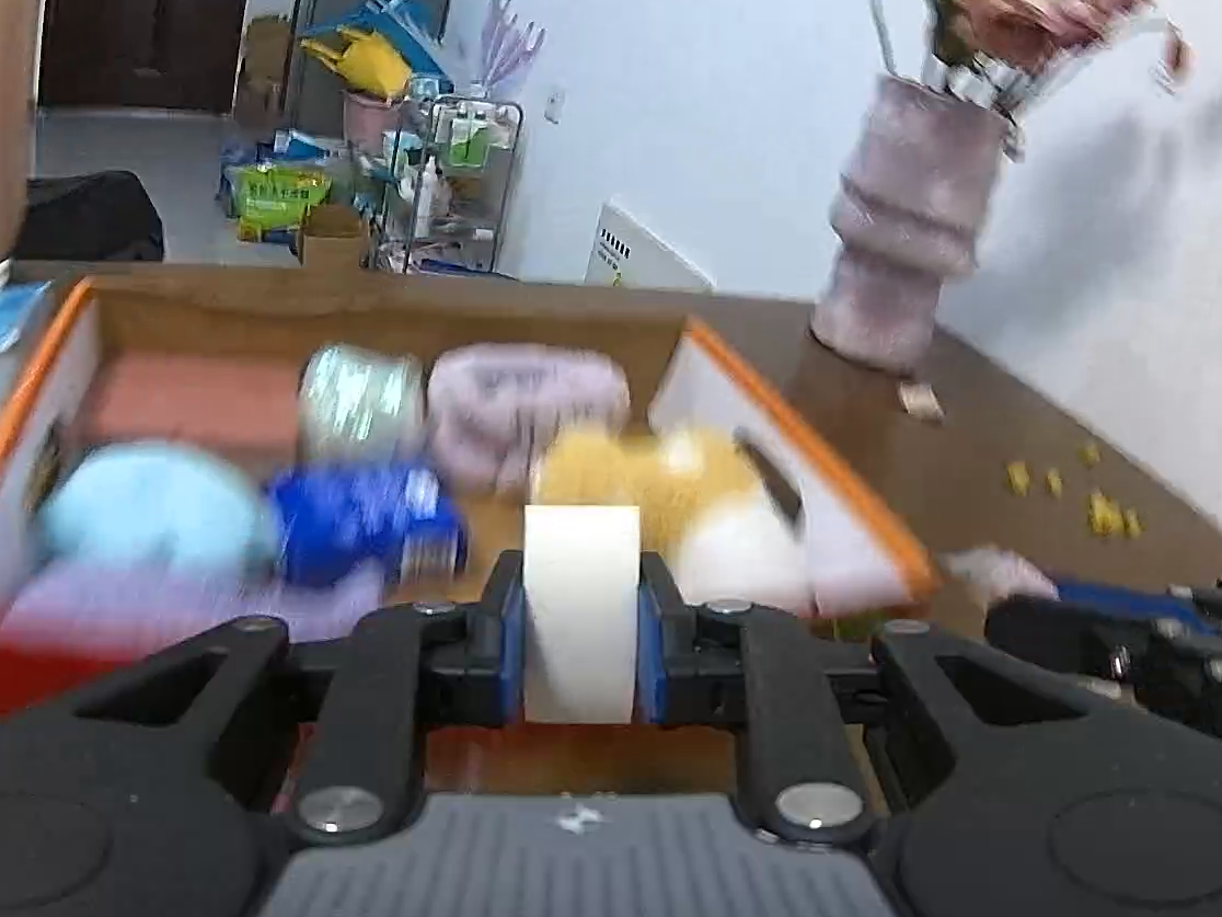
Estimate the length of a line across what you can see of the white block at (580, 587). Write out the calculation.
True size ≈ 3.8 cm
Edges: (576, 724), (583, 505)
Size in pixels = √((583 − 576)² + (724 − 505)²) = 219 px
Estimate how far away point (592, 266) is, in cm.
165.5
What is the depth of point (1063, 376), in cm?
71.7
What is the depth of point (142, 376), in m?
0.345
